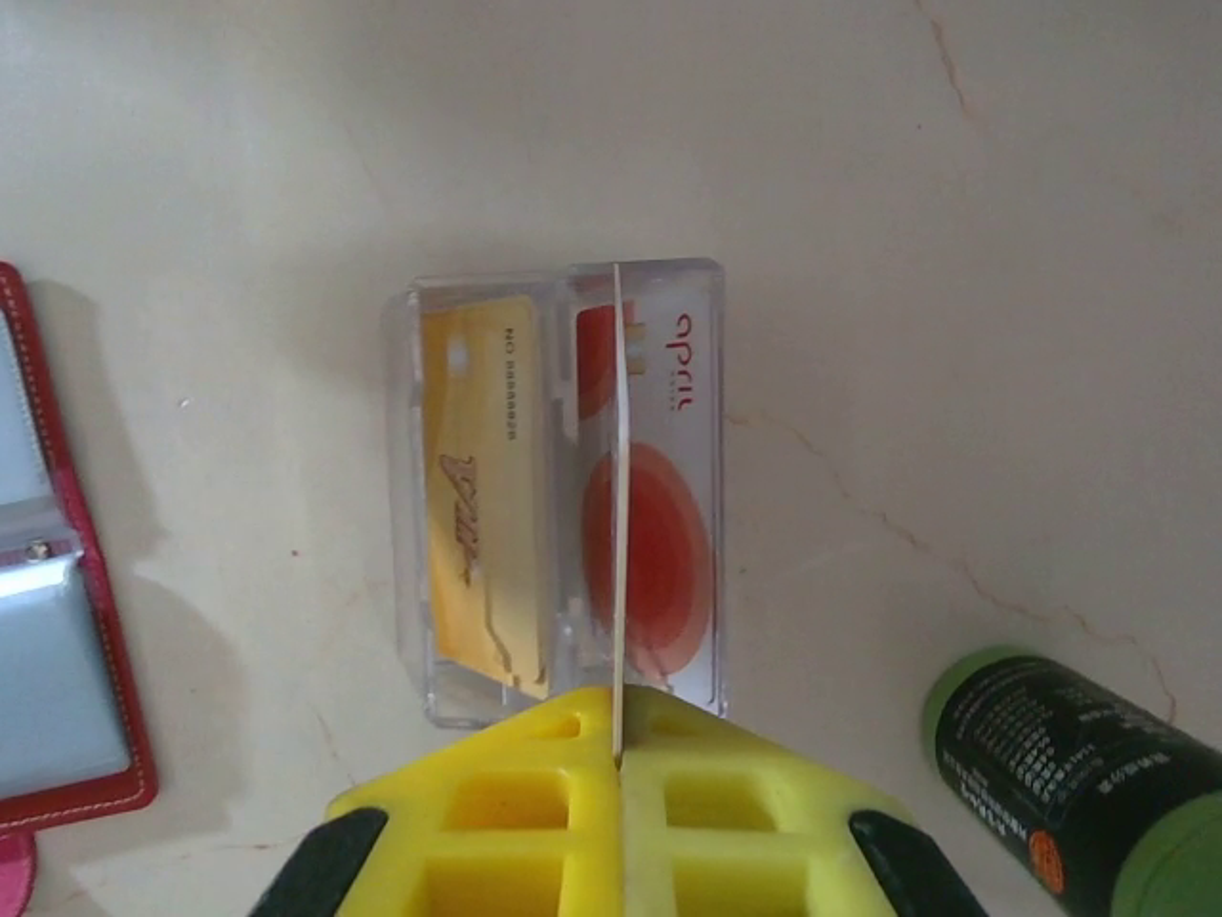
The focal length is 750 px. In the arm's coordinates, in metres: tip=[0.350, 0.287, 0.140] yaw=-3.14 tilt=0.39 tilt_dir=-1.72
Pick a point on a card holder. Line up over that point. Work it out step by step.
Card holder: at (73, 740)
Where the gripper would land: (595, 575)
Error right in the picture ≈ -0.144 m
Error up in the picture ≈ -0.056 m
Picture right, in the arm's axes = (cos(yaw), sin(yaw)) = (cos(-3.14), sin(-3.14)) = (-1.000, -0.002)
Picture up, in the arm's axes = (-sin(yaw), cos(yaw)) = (0.002, -1.000)
Move = error right * picture right + error up * picture up = -0.144 * (-1.000, -0.002) + (-0.056) * (0.002, -1.000) = (0.144, 0.056) m
New position = tip + move = (0.350, 0.287) + (0.144, 0.056) = (0.494, 0.343) m
Length of the move = sqrt(0.144^2 + 0.056^2) = 0.155 m
Lined up before the move (within 0.02 m)? 0.155 >= 0.02, so no
